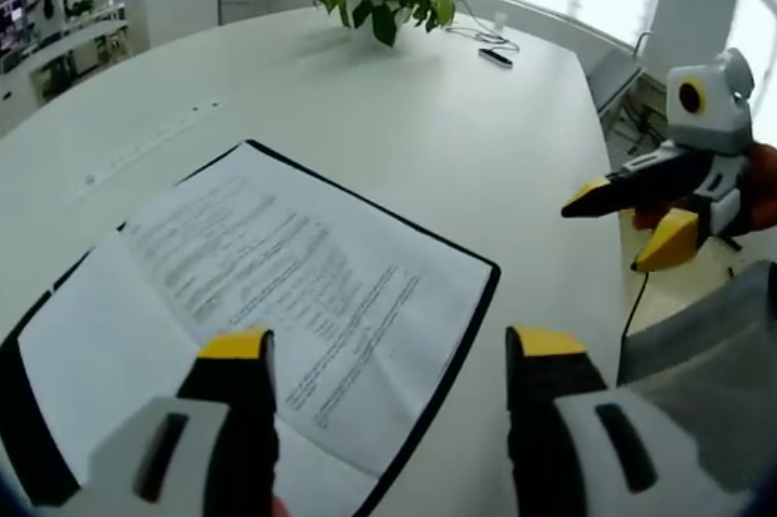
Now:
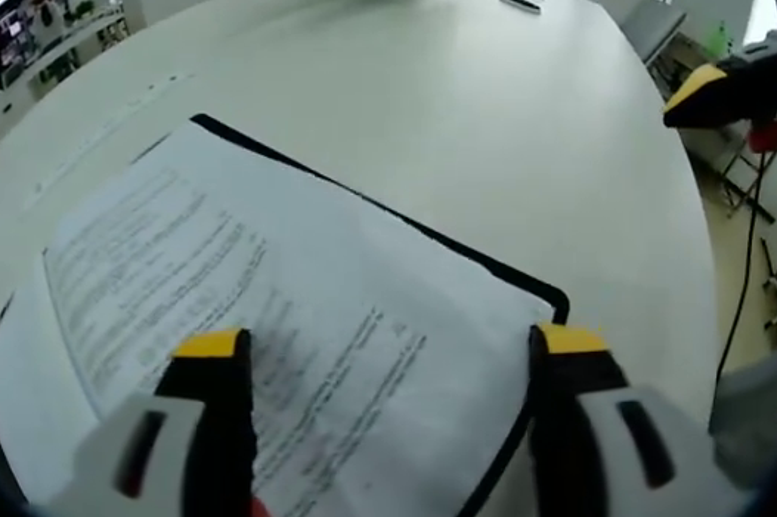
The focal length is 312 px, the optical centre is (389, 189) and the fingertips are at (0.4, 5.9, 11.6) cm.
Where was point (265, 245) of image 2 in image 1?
[326, 229]
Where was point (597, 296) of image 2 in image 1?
[531, 276]
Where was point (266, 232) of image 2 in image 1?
[326, 222]
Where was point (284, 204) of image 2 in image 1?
[332, 206]
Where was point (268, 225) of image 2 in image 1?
[325, 218]
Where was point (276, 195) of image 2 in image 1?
[326, 201]
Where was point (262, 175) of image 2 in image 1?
[313, 187]
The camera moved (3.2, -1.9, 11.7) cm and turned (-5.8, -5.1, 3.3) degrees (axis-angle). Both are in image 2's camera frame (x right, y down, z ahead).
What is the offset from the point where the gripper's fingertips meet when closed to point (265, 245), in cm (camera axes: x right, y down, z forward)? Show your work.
In image 1: (326, 229)
Lens distortion: too large to triangulate
Depth ≈ 14.6 cm
Right of the camera ≈ -6.2 cm
Down from the camera ≈ 2.8 cm
From the fingertips = (right, down, depth) − fingertips = (-6.2, 2.8, 14.6) − (0.4, 5.9, 11.6) = (-6.6, -3.1, 3.0) cm
If I closed now, would that point be between the fingertips? no
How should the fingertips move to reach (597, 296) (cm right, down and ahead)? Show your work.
In image 1: (531, 276)
Lens distortion: too large to triangulate
Depth ≈ 13.8 cm
Right of the camera ≈ 11.6 cm
Down from the camera ≈ 6.0 cm
From the fingertips = (right, down, depth) − fingertips = (11.6, 6.0, 13.8) − (0.4, 5.9, 11.6) = (11.2, 0.1, 2.2) cm
If I closed now, would that point be between the fingertips? no
